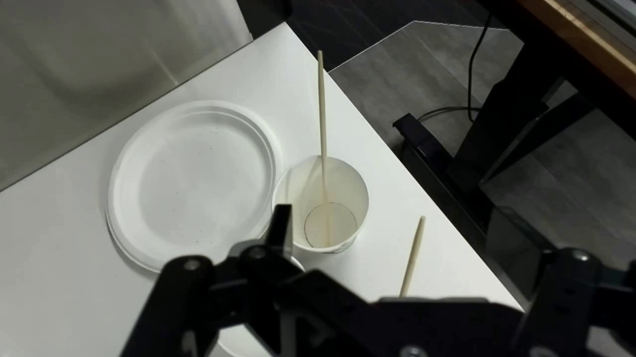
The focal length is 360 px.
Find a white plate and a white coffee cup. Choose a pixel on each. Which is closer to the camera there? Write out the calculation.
White plate: pixel (197, 169), depth ~ 46.9 cm
White coffee cup: pixel (299, 186), depth ~ 36.3 cm
Comparison: 36.3 < 46.9
Closer: white coffee cup
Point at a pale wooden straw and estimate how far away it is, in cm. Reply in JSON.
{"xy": [423, 218], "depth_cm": 39.7}
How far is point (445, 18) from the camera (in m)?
1.58
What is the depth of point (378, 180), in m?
0.44
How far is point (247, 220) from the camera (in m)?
0.43
